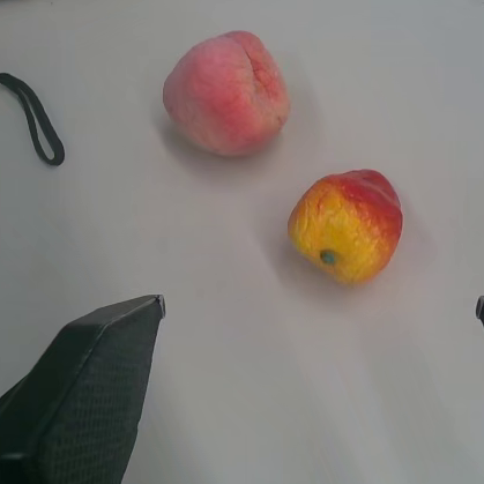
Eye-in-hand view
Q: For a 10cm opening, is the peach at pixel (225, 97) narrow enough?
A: yes
